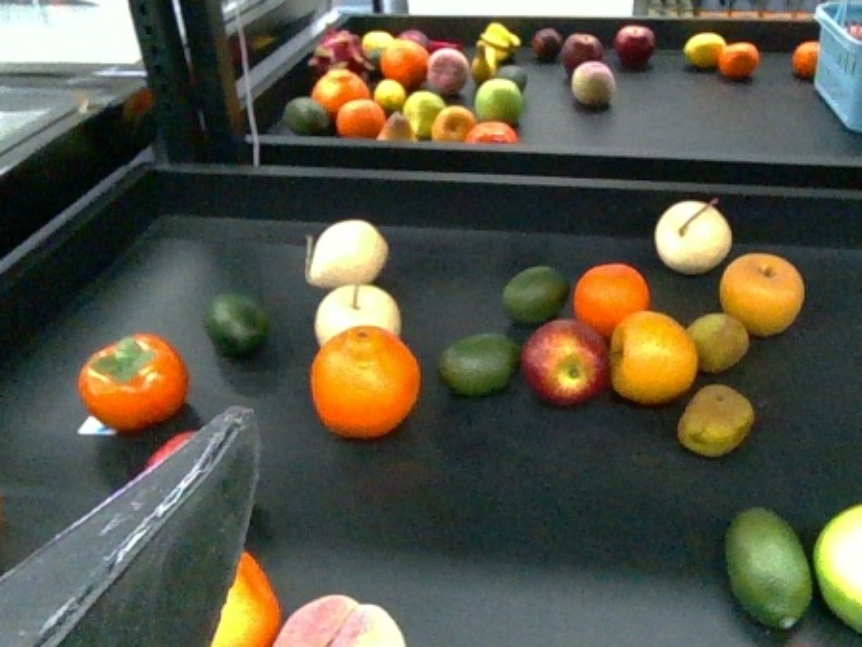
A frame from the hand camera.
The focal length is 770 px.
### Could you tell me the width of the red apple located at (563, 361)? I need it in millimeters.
Something like 81 mm.

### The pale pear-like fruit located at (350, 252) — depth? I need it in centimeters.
The pale pear-like fruit located at (350, 252) sits about 86.4 cm away.

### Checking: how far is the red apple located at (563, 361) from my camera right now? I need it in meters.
0.703 m.

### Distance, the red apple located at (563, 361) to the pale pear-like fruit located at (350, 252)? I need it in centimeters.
My estimate is 29.9 cm.

